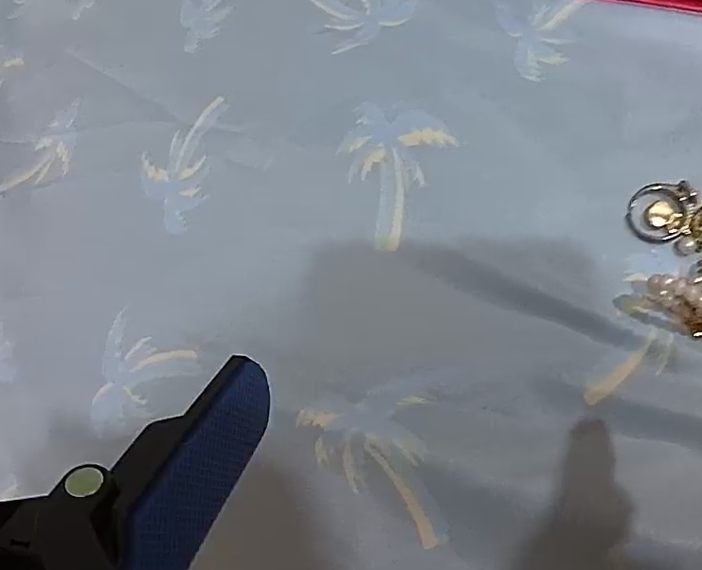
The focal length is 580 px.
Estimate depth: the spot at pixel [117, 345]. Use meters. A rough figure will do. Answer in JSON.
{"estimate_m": 0.20}
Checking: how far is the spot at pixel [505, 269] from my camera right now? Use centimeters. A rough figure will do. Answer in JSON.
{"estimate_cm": 17}
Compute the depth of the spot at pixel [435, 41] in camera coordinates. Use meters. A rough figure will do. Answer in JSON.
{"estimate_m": 0.21}
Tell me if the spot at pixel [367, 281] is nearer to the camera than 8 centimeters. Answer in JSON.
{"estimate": false}
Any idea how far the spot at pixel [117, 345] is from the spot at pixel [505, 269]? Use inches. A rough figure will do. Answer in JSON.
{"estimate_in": 5}
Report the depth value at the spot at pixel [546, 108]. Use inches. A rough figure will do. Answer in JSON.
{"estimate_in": 7}
